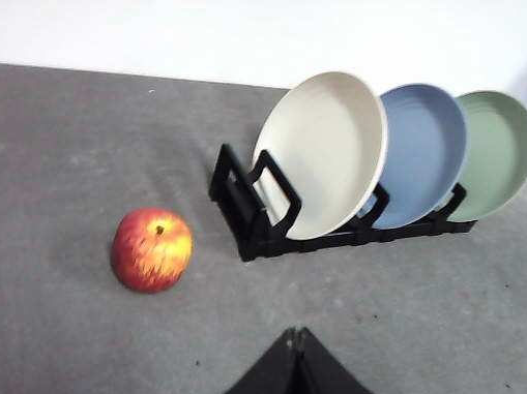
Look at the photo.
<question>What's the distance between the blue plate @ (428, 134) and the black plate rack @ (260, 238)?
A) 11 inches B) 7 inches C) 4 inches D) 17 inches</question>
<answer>A) 11 inches</answer>
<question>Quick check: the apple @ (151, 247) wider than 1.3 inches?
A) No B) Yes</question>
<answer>B) Yes</answer>
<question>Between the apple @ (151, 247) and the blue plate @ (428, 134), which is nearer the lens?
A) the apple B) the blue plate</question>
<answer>A) the apple</answer>
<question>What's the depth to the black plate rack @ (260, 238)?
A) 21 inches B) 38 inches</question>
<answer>A) 21 inches</answer>
